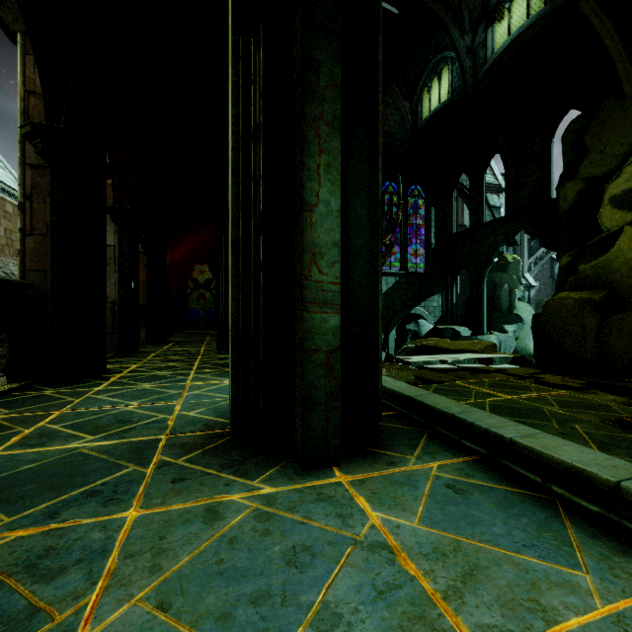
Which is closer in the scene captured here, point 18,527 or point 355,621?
point 355,621

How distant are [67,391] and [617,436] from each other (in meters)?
5.85

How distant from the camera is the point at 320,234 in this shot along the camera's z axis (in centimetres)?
183

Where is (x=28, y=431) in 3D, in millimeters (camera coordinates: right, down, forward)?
(-2217, 886, 2434)

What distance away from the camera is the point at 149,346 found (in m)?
9.35

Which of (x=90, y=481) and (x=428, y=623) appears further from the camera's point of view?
(x=90, y=481)

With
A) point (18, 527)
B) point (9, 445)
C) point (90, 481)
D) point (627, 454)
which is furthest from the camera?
point (627, 454)

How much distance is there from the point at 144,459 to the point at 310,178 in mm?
1968

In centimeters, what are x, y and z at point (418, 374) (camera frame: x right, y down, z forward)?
(223, 128, 689)

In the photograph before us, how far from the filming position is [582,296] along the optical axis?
1095 centimetres

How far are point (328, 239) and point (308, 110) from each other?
0.74 metres

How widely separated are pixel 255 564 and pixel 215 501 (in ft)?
1.53

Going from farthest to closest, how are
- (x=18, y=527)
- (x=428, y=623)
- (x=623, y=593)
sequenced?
(x=18, y=527) → (x=623, y=593) → (x=428, y=623)

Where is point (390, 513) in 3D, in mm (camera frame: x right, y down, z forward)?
(336, 892, 1423)

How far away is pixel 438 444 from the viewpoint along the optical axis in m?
2.17

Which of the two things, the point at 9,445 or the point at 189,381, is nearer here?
the point at 9,445

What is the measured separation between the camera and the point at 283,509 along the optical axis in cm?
145

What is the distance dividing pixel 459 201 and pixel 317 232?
33910 mm

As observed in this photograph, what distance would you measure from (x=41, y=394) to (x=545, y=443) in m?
4.72

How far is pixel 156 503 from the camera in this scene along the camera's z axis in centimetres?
150

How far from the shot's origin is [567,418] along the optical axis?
3.69m

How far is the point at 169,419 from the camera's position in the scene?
2.71 metres

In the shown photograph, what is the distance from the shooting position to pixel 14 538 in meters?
1.26
